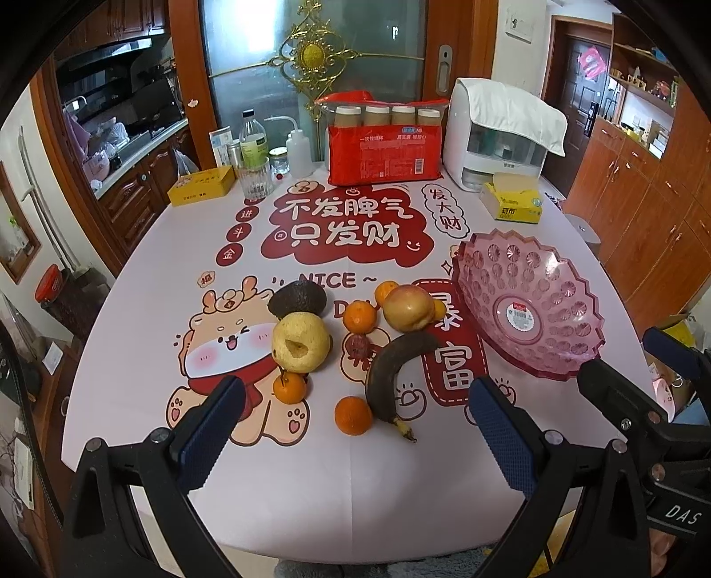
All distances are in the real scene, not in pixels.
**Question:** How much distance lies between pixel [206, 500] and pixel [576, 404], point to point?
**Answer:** approx. 520 mm

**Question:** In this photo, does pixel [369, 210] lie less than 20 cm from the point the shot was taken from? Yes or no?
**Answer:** no

